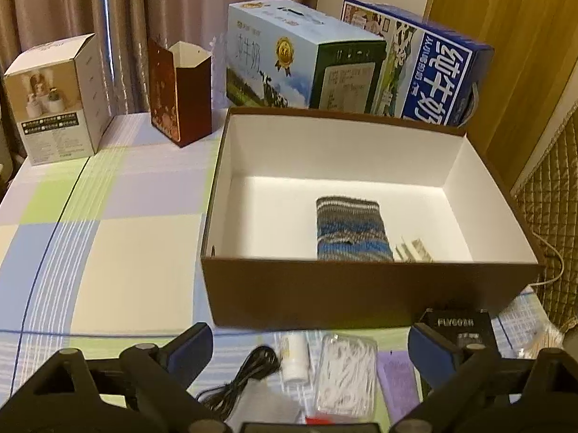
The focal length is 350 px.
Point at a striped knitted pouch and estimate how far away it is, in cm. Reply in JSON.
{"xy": [350, 228], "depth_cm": 43.4}
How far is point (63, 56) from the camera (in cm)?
36.9
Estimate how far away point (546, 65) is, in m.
0.660
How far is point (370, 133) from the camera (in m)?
0.463
